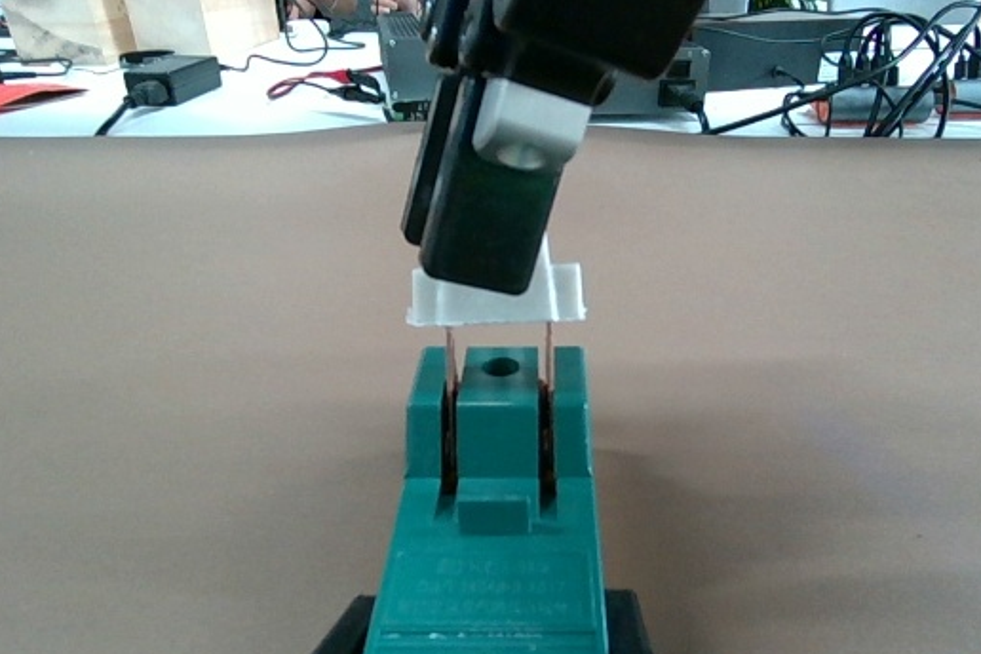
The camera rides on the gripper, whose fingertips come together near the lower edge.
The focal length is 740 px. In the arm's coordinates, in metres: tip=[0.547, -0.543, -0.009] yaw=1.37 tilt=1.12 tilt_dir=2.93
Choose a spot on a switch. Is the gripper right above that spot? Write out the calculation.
Switch: pixel (499, 516)
Going straight down, the gripper lands at: (493, 632)
Error right in the picture ≈ 0.002 m
Error up in the picture ≈ 0.004 m
Picture right, in the arm's axes = (cos(yaw), sin(yaw)) = (cos(1.37), sin(1.37)) = (0.199, 0.980)
Picture up, in the arm's axes = (-sin(yaw), cos(yaw)) = (-0.980, 0.199)
Move = error right × picture right + error up × picture up = 0.002 × (0.199, 0.980) + 0.004 × (-0.980, 0.199) = (-0.004, 0.003) m
Target = tip + move = (0.547, -0.543) + (-0.004, 0.003) = (0.543, -0.540) m
Length of the move = √((-0.004)² + 0.003²) = 0.005 m
Lined up (within 0.02 m)? 0.005 < 0.02, so yes
